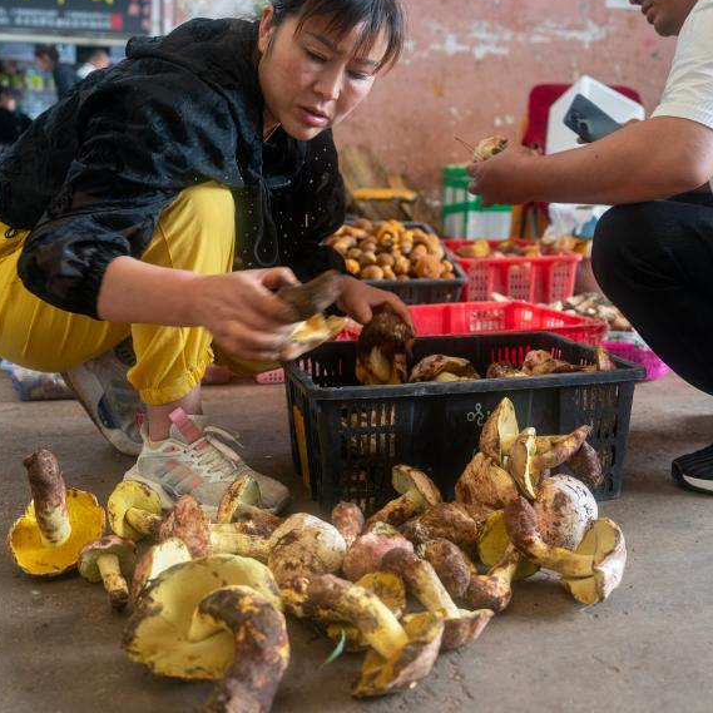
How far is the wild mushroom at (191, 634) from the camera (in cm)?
124.1
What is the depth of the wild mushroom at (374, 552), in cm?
148.7
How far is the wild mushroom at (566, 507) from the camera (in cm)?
160.8
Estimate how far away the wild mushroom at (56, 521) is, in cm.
161.3
